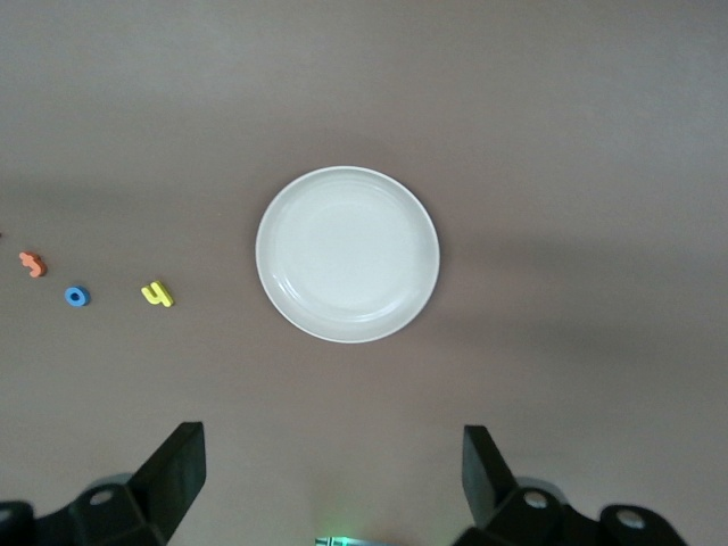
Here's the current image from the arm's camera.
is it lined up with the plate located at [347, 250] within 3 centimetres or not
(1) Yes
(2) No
2
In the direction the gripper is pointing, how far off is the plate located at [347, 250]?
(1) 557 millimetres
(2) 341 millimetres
2
